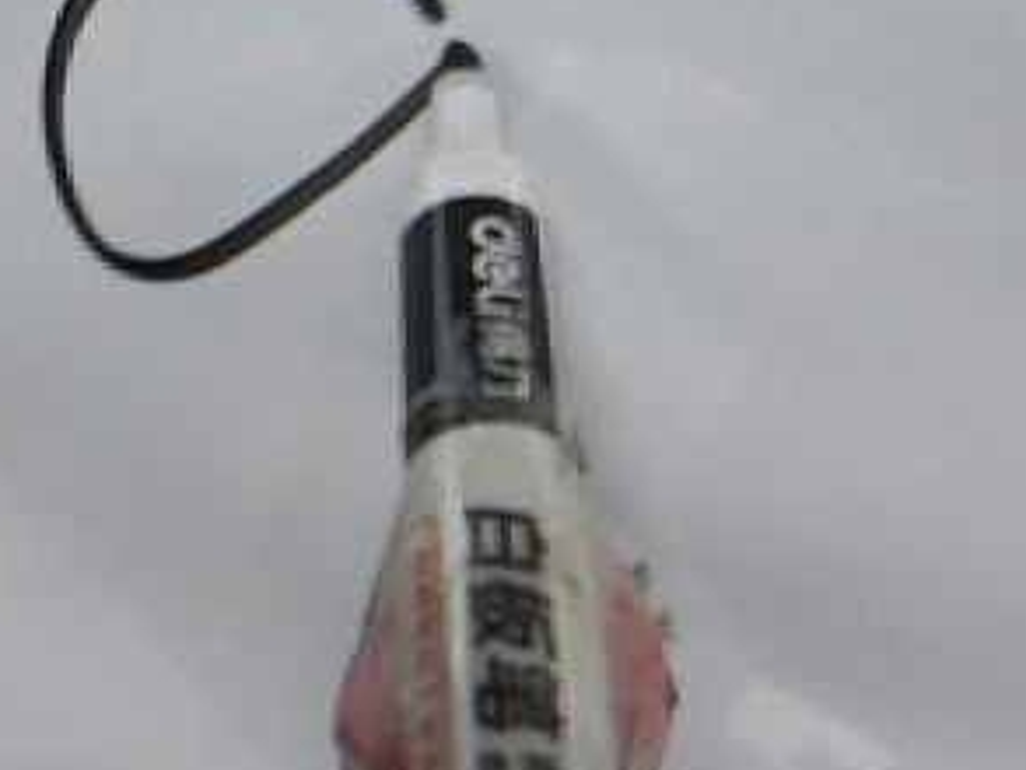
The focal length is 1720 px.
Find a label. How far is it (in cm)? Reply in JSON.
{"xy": [477, 334], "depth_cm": 15.5}
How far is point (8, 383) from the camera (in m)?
0.237
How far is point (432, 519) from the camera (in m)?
0.131
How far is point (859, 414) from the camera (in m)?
0.187
